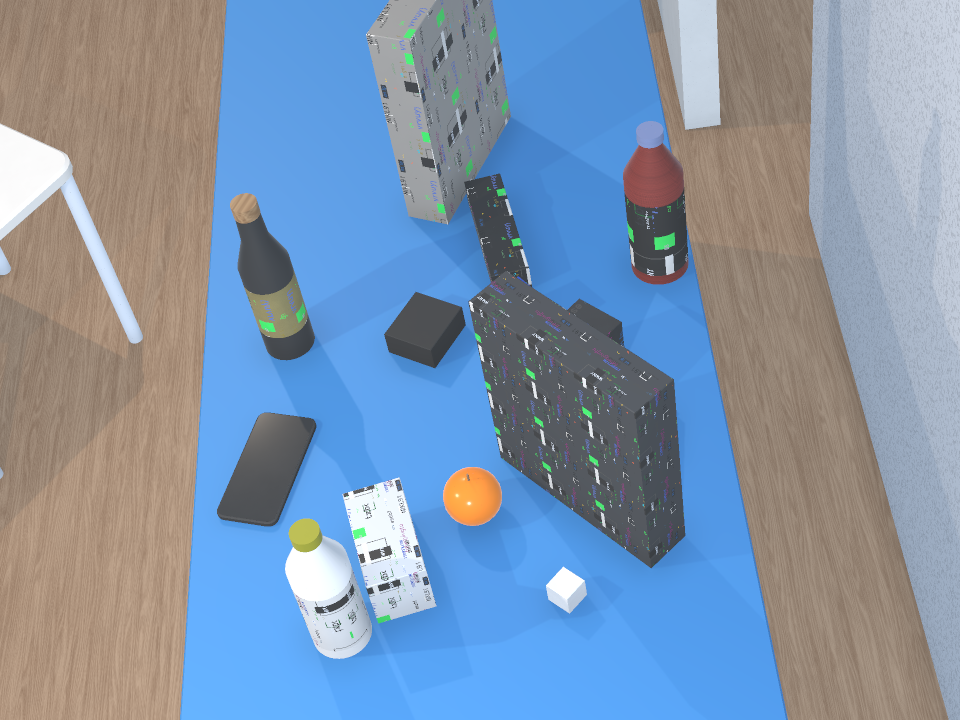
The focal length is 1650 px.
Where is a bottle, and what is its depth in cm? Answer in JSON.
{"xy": [655, 209], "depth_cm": 185.7}
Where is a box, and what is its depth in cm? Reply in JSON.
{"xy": [496, 228], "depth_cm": 199.8}
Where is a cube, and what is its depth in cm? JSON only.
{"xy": [566, 590], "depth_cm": 166.1}
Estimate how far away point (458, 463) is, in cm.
181.9
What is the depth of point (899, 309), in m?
2.408
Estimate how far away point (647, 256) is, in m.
1.919
